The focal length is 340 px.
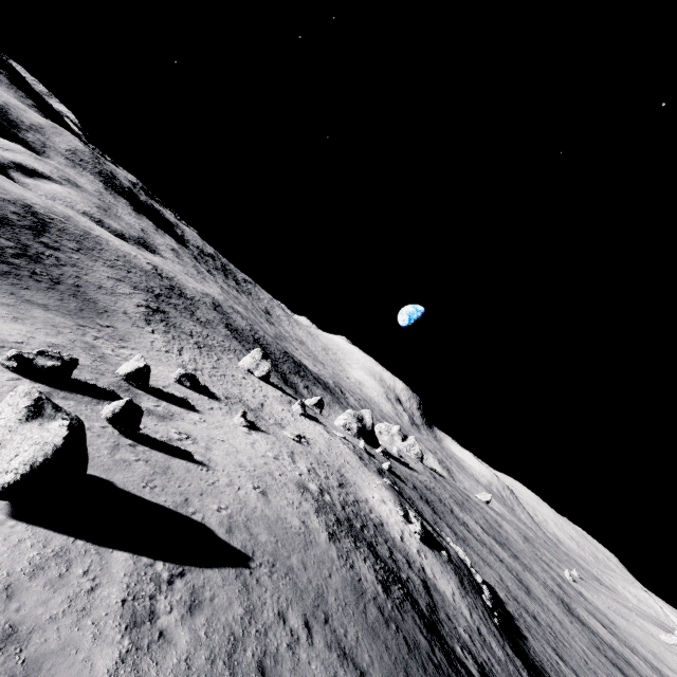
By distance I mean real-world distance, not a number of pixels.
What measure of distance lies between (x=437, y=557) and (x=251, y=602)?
1027 inches

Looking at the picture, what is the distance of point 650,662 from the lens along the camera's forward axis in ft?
258

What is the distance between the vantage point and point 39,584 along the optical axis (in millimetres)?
7098

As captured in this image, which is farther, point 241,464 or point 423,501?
point 423,501

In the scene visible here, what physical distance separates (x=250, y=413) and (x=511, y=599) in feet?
141

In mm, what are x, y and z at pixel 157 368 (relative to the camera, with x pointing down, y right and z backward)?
(3220, -19377, -36156)

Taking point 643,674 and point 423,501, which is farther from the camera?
point 643,674

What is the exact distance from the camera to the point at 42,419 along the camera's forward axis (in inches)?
354

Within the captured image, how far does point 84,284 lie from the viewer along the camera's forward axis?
144ft

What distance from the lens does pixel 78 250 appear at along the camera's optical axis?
52.5 metres

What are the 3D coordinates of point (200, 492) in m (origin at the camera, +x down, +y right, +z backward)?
(6.53, -5.86, -14.37)

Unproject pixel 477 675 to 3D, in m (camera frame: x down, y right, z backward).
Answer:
(16.70, 6.90, -16.78)

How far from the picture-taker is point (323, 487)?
2658 centimetres

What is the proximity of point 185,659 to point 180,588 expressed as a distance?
6.24 feet

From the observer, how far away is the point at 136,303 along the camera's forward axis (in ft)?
173

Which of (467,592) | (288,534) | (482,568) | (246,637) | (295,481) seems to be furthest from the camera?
(482,568)

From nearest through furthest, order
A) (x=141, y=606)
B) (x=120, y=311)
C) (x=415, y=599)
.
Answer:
(x=141, y=606), (x=415, y=599), (x=120, y=311)

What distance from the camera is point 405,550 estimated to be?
1065 inches

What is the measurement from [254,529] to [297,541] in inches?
104

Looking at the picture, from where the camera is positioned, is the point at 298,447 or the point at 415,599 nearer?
the point at 415,599

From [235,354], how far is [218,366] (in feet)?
54.3

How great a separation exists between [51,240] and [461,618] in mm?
63574

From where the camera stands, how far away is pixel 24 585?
22.7ft
